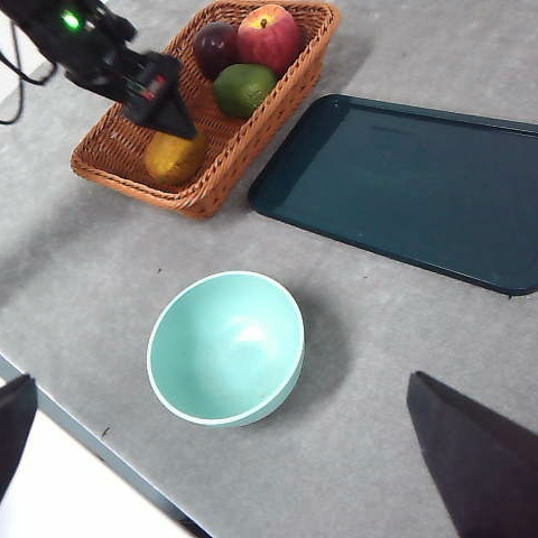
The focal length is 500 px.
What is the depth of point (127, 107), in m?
0.445
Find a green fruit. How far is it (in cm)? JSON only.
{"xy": [246, 89], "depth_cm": 51.3}
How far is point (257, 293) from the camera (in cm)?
39.8
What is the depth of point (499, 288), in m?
0.370
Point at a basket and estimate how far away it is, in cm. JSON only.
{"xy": [203, 112], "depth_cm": 59.3}
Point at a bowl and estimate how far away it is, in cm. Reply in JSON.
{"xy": [226, 349], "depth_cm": 41.6}
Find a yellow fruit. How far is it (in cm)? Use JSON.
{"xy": [174, 157], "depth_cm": 50.8}
